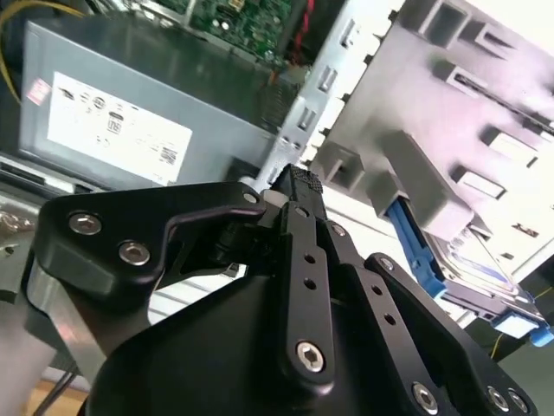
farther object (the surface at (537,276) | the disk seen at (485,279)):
surface at (537,276)
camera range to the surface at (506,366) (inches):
70.0
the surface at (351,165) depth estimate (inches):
13.8
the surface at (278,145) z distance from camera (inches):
7.3
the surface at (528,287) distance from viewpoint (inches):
61.2
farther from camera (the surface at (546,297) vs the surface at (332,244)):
surface at (546,297)
